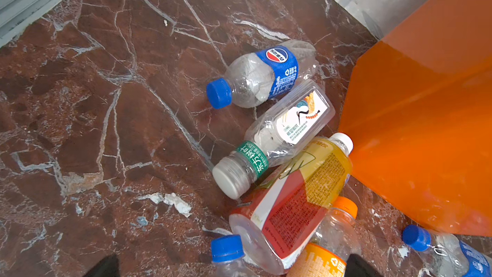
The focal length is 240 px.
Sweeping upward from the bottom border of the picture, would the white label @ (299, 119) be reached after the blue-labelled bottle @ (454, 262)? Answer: Yes.
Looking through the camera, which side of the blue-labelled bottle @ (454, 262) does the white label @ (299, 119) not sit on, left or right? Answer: Right.
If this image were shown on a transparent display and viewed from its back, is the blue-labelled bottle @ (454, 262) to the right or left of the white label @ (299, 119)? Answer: Left.
